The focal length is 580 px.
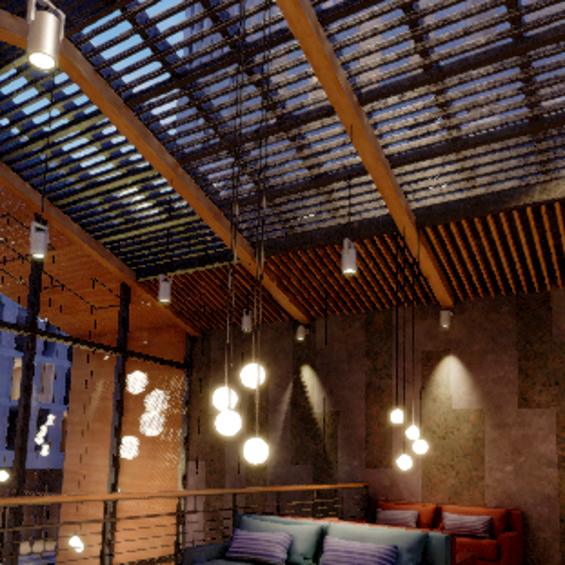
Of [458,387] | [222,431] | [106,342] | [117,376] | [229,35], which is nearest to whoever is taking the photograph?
[222,431]

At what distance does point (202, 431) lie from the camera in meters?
11.8

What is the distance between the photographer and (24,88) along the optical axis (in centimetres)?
770

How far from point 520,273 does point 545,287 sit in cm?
62

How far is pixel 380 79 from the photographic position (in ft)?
22.2

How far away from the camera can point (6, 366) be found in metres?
34.3

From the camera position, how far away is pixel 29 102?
7871 mm

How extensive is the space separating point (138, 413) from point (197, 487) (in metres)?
2.40

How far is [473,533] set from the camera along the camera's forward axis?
26.7ft

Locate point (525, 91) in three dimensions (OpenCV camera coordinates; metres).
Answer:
(2.50, -1.90, 6.63)

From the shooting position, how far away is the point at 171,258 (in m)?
10.5

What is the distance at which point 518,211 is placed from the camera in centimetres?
825

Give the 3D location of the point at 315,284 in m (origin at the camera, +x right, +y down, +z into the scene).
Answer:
(0.54, 0.11, 10.22)

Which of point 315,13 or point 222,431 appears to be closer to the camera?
point 222,431

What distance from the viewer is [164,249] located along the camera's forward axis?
1044 centimetres

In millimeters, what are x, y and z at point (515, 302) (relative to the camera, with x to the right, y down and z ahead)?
(3636, 398, 9479)

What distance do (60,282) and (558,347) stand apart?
945 cm

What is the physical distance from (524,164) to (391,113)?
5.65ft

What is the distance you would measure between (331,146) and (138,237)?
400 centimetres

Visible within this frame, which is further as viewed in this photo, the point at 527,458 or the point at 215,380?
the point at 215,380

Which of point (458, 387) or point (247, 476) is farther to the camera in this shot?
point (247, 476)

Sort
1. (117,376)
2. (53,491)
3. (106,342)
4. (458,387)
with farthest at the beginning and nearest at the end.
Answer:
(53,491) → (106,342) → (117,376) → (458,387)

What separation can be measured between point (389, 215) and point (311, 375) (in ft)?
11.8
